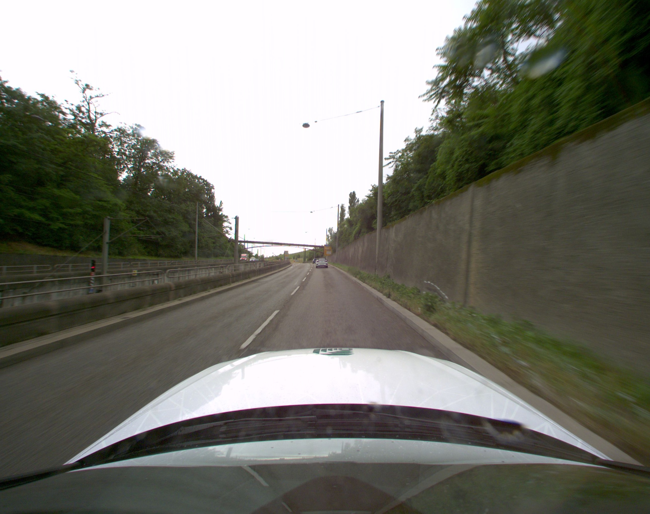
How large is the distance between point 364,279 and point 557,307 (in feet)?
33.6

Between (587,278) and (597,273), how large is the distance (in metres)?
0.13

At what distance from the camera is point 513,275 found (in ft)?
14.4

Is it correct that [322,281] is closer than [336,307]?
No

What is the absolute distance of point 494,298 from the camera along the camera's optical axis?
484 cm

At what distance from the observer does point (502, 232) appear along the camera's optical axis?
4.78m

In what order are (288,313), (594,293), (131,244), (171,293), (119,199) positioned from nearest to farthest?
1. (594,293)
2. (288,313)
3. (171,293)
4. (131,244)
5. (119,199)

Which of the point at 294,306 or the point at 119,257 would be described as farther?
the point at 119,257

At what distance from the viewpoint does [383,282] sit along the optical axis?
11.2m

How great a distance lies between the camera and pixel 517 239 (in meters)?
4.38

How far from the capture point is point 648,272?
2.57m

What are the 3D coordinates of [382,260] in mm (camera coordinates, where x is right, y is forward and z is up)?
(3172, 14705, -294)

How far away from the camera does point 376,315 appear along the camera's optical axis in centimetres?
642

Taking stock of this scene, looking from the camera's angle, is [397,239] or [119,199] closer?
[397,239]

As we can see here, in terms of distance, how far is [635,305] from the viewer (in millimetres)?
2637

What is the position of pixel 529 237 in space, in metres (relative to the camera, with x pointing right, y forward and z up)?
(3.41, 4.15, 0.31)

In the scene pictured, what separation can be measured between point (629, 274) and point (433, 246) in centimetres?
517

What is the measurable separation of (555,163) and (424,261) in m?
4.95

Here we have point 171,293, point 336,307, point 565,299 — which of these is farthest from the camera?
point 171,293

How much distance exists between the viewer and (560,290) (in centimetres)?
351

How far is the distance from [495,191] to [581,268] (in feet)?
7.89

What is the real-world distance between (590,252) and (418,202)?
998 centimetres

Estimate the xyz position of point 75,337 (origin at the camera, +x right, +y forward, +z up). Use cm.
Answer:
(-475, 455, -152)
